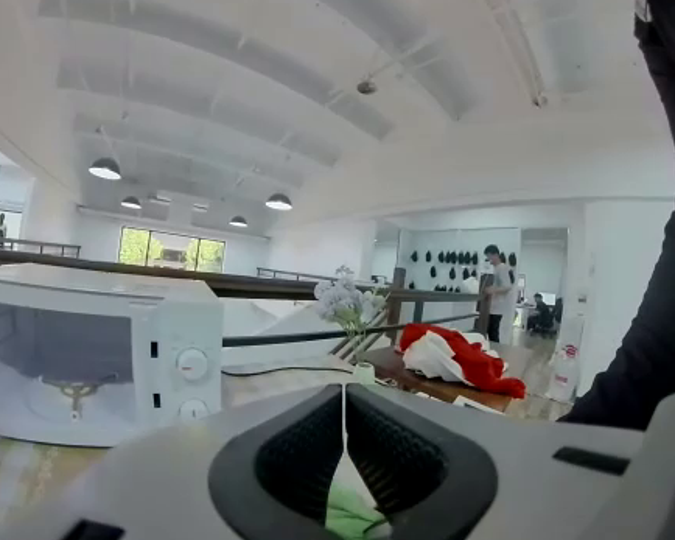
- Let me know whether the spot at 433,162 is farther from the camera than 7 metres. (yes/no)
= no
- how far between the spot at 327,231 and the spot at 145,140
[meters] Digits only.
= 4.07
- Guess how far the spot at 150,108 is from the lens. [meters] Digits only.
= 2.72
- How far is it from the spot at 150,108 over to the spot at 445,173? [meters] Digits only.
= 4.69
